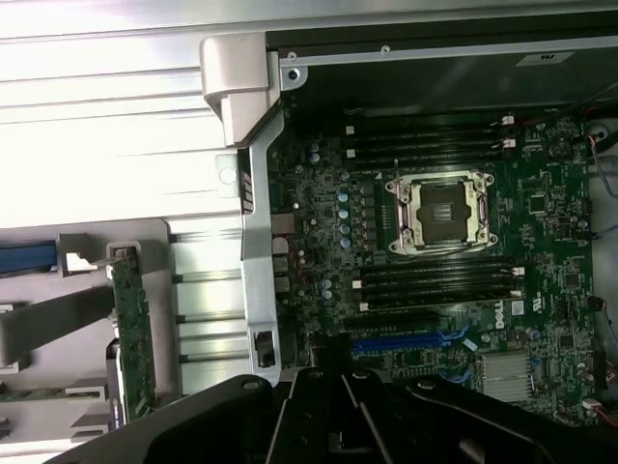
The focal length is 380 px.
the gpu at pixel (133, 328) camera range	312 millimetres
true distance the motherboard at pixel (542, 243) to the gpu at pixel (133, 328)	374 millimetres
Euclidean distance the bare CPU socket at pixel (442, 213) to the point at (541, 356)	168 millimetres
the point at (614, 305) distance from the point at (317, 293)	291 millimetres
